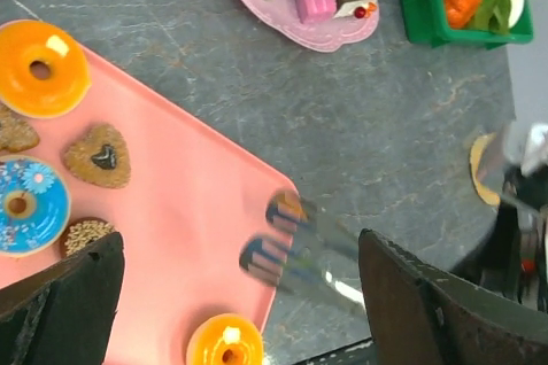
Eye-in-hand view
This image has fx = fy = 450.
Which way should I push the blue donut to get it farther from the heart cookie: left or right, from the camera's view? left
If the heart cookie were turned to face the blue donut, would it be facing to the left or right in the photo? left
